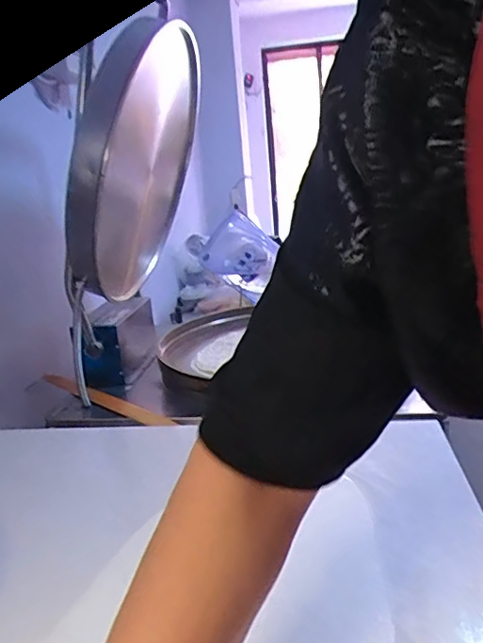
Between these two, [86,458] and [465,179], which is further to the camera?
[86,458]

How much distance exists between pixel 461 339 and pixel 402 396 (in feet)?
0.180

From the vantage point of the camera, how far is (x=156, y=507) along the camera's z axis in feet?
2.638

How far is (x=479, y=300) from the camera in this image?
0.758ft

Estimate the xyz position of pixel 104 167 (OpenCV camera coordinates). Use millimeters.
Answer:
(-240, -271, 945)

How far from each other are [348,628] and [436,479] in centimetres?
20.8

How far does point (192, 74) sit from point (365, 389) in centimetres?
120.7

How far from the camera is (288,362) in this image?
0.979 feet

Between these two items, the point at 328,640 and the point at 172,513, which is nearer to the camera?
the point at 172,513

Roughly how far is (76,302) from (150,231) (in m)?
0.349

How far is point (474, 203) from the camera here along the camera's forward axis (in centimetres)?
20.6

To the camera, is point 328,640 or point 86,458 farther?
point 86,458

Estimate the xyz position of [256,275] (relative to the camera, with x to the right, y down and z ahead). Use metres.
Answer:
(0.062, -0.191, 2.229)

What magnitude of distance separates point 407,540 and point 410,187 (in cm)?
43.3

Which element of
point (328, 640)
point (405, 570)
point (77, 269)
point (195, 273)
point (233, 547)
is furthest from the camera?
point (195, 273)

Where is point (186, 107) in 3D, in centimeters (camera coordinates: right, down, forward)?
(-13.7, -53.4, 134.7)

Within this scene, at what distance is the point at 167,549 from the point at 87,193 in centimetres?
75.2

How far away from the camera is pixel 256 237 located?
2.252 metres

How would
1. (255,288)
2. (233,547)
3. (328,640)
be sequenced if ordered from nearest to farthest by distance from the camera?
1. (233,547)
2. (328,640)
3. (255,288)

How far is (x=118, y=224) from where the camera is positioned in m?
1.124

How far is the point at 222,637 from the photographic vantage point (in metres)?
0.284

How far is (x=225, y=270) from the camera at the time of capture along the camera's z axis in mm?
2147

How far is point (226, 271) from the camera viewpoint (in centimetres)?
214.6
